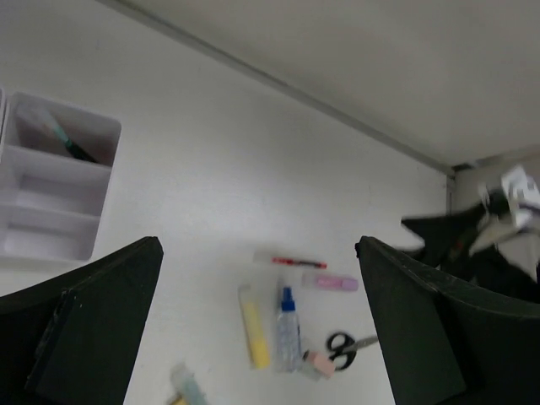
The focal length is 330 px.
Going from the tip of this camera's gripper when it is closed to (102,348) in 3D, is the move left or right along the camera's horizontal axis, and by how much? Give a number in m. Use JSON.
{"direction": "left", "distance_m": 0.046}

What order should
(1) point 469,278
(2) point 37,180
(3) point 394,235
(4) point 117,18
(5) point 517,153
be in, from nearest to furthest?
(1) point 469,278
(2) point 37,180
(4) point 117,18
(3) point 394,235
(5) point 517,153

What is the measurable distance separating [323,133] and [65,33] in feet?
1.45

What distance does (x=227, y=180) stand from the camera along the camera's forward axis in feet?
1.73

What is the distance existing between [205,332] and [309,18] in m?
0.48

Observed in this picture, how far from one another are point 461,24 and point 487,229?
309mm

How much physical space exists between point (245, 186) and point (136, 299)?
427mm

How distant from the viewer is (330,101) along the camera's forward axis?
0.67 metres

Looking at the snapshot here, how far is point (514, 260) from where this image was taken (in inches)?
29.42

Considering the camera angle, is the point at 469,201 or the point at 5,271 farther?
the point at 469,201

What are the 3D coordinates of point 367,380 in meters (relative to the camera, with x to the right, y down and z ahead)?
(0.177, 0.322, 0.609)

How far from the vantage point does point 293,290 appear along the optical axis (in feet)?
1.83

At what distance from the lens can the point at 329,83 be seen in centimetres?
61.5

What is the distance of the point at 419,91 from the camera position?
1.954 ft

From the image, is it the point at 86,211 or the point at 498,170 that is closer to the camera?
the point at 86,211

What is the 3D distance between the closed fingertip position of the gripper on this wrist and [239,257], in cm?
37.7

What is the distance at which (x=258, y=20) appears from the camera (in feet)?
1.66

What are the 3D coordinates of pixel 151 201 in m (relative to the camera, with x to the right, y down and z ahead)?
(-0.170, -0.008, 0.464)

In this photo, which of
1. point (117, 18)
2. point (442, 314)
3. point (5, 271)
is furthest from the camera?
point (117, 18)

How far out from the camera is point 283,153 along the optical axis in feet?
1.94

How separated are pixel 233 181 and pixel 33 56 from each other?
309 millimetres

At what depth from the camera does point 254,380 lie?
19.65 inches

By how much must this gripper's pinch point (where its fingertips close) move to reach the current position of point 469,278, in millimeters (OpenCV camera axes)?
(197, 53, 169)

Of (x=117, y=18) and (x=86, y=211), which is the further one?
(x=117, y=18)

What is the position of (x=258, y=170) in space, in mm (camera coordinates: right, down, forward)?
(-23, -63, 560)

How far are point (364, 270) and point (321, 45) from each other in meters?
0.49

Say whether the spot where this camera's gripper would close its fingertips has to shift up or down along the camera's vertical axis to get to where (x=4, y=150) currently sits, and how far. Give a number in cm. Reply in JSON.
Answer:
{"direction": "up", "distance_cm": 6.9}
